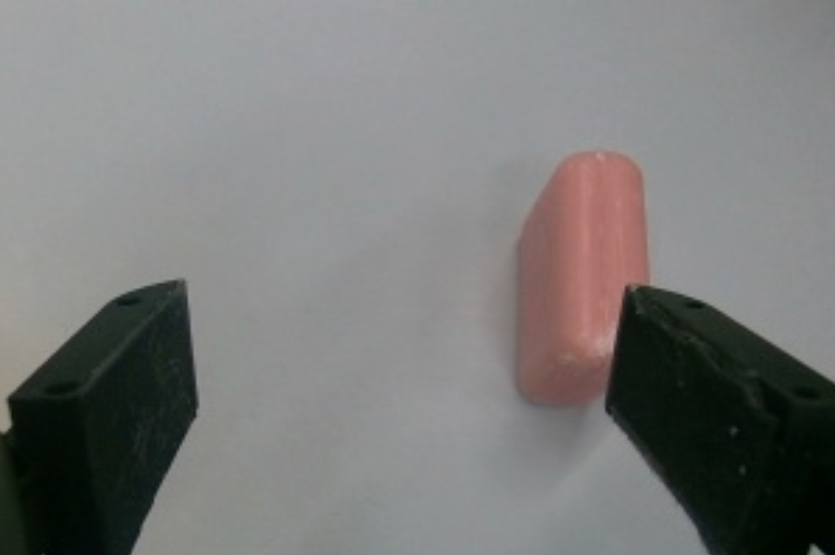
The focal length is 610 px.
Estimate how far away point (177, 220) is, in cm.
24.7
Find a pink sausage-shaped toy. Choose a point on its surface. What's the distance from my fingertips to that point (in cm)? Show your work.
Where the fingertips would meet: at (391, 310), depth ≈ 10.8 cm
Pink sausage-shaped toy: at (584, 245), depth ≈ 19.1 cm
Forward = object depth − fingertip depth = 19.1 − 10.8 = 8.3 cm
Right of the fingertips ≈ 6.4 cm
Down from the fingertips ≈ -2.4 cm
Straight-line distance = √(forward² + right² + down²) = √(8.3² + 6.4² + (-2.4)²) = 10.8 cm
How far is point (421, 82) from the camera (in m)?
0.277
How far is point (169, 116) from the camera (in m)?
0.265
